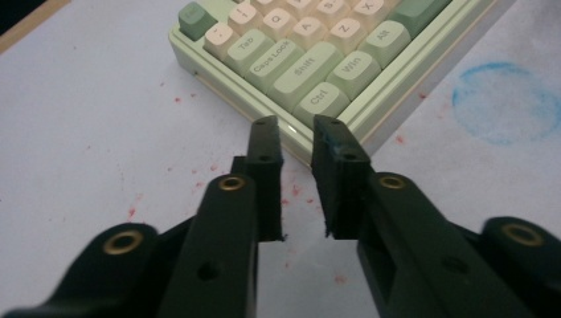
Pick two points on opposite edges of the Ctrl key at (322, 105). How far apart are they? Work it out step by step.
Physical size ≈ 2.1 cm
Edge pixels: (305, 123), (337, 90)
Size in pixels = √((337 − 305)² + (123 − 90)²) = 46 px
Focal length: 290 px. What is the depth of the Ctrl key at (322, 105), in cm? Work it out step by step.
Depth = focal length × physical size / size in pixels = 290 × 2.1 / 46 = 13.2 cm
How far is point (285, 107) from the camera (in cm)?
14.3
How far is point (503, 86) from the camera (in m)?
0.144
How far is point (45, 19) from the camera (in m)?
0.313
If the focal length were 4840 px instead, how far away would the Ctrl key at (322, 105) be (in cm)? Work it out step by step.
Depth = focal length × physical size / size in pixels = 4840 × 2.1 / 46 = 221.0 cm
